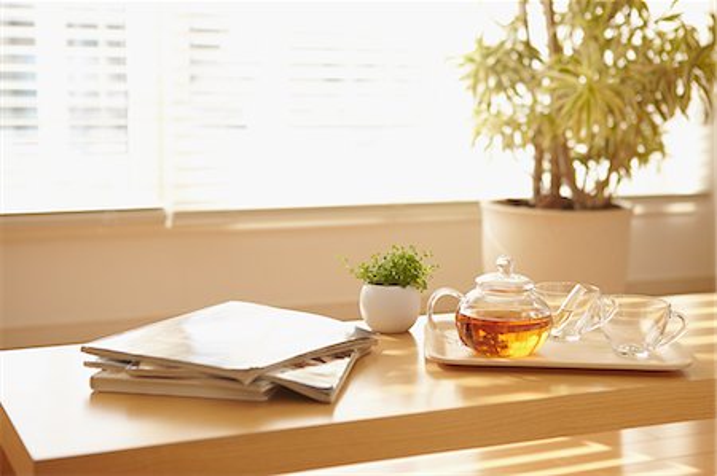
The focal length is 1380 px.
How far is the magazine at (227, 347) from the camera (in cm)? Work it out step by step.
Edges: (81, 351), (372, 336)
Physical span ≈ 38.6 cm
Span in the image = sqrt((372 - 81)^2 + (351 - 336)^2) = 291 px
Depth = focal length * physical span / span in the image = 1380 * 38.6 / 291 = 183.1 cm
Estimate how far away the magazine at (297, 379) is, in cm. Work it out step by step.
Edges: (89, 385), (349, 374)
Physical span ≈ 32.2 cm
Span in the image = sqrt((349 - 89)^2 + (385 - 374)^2) = 260 px
Depth = focal length * physical span / span in the image = 1380 * 32.2 / 260 = 170.9 cm
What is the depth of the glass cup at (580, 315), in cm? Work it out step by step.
Edges: (539, 296), (610, 296)
Physical span ≈ 10.2 cm
Span in the image = 610 - 539 = 71 px
Depth = focal length * physical span / span in the image = 1380 * 10.2 / 71 = 198.3 cm
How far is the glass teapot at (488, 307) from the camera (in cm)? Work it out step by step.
Edges: (426, 314), (552, 314)
Physical span ≈ 16.8 cm
Span in the image = 552 - 426 = 126 px
Depth = focal length * physical span / span in the image = 1380 * 16.8 / 126 = 184.0 cm
